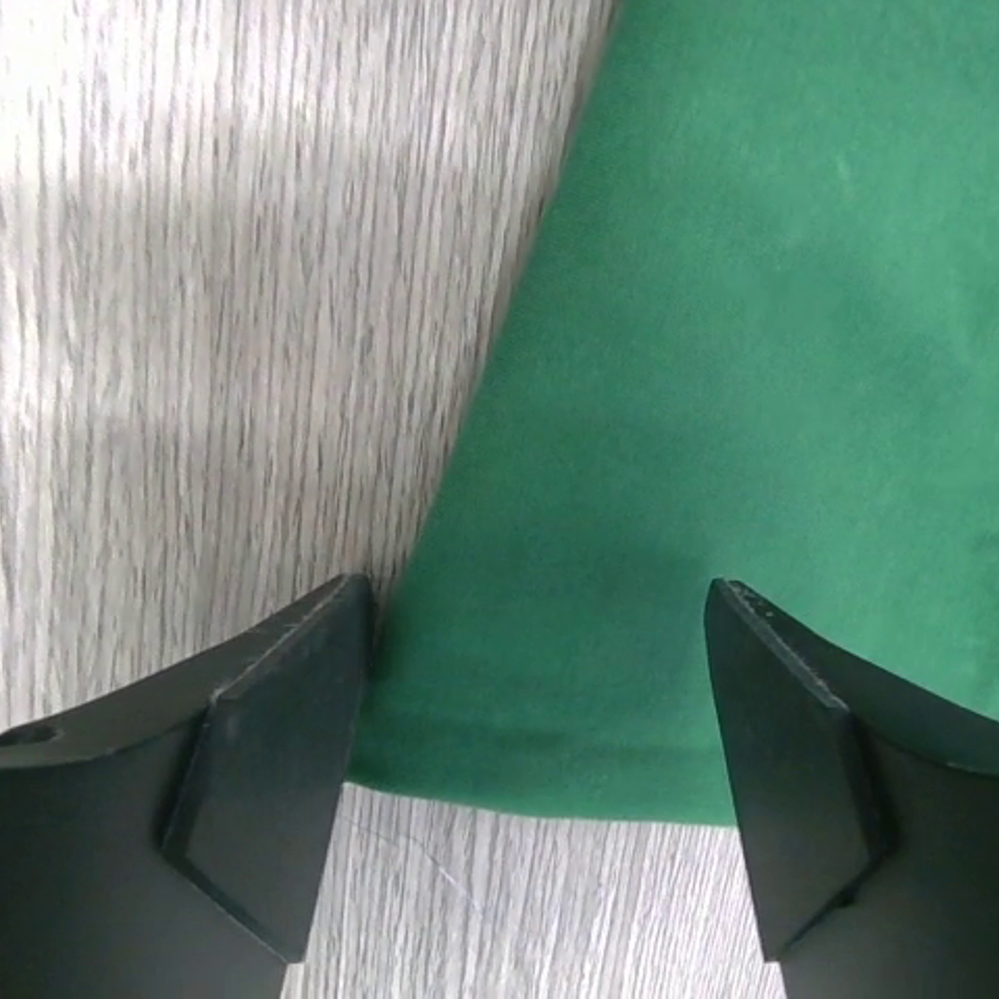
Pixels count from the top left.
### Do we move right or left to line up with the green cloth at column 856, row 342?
Hmm, right.

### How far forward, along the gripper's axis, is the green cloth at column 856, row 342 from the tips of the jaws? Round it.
About 5 cm, forward only.

